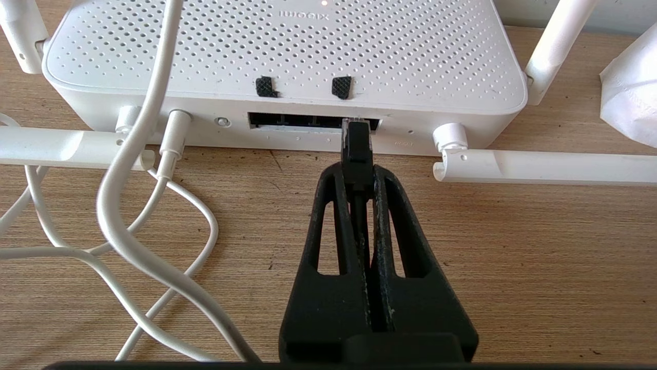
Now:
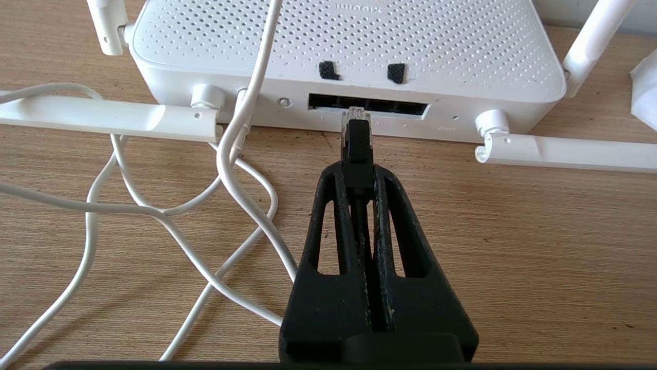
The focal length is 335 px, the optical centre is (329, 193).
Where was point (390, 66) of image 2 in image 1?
[335, 79]
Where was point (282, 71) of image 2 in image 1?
[215, 90]
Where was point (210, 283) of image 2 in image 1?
[139, 327]
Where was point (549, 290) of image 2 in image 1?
[512, 317]
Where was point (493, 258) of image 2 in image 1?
[452, 284]
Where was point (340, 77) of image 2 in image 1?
[279, 94]
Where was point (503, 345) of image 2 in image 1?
out of view
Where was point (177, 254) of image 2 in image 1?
[103, 295]
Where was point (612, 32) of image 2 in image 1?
[573, 36]
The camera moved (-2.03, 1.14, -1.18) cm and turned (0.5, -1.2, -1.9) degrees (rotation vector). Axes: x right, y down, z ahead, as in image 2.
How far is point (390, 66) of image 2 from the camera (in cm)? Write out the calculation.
In image 1: (335, 79)
Lens distortion: small
With the camera's turn undone = (335, 79) rotated by (-0.5, 1.2, 1.9) degrees = (346, 83)
Parallax in x = 346 - 390 = -44 px
Pixels from centre = 346 - 329 = 17 px
Depth = (focal length * move right - pixels from centre * move ahead) / parallax = (335 * (-2.03) - 17 * (-1.18)) / (-44) = (-680.05 - (-20.06)) / (-44) = -659.99 / (-44) = 15.0 cm
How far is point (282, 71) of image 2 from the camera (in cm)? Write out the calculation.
In image 1: (215, 90)
Lens distortion: small
With the camera's turn undone = (215, 90) rotated by (-0.5, 1.2, 1.9) degrees = (226, 90)
Parallax in x = 226 - 282 = -56 px
Pixels from centre = 226 - 329 = -103 px
Depth = (focal length * move right - pixels from centre * move ahead) / parallax = (335 * (-2.03) - (-103) * (-1.18)) / (-56) = (-680.05 - 121.54) / (-56) = -801.59 / (-56) = 14.3 cm
